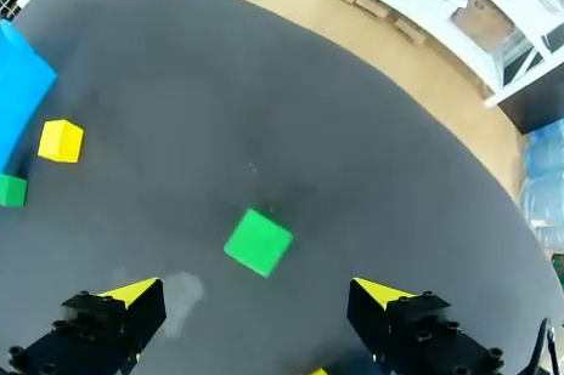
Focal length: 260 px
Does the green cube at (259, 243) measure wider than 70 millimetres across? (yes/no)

no

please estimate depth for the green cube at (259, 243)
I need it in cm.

~14.2 centimetres

